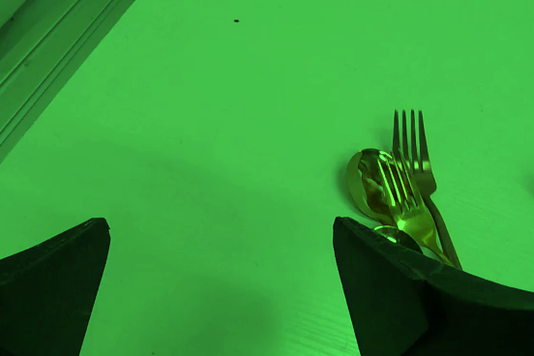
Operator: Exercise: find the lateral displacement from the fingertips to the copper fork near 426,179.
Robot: Right 129 millimetres
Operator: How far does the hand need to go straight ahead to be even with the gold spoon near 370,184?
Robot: 62 millimetres
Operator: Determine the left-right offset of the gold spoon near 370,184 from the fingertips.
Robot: Right 90 millimetres
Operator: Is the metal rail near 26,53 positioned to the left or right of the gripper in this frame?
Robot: Left
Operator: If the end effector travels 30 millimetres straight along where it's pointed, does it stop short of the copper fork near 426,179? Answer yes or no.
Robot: Yes
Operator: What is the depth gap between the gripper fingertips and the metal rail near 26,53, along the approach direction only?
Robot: 210 millimetres
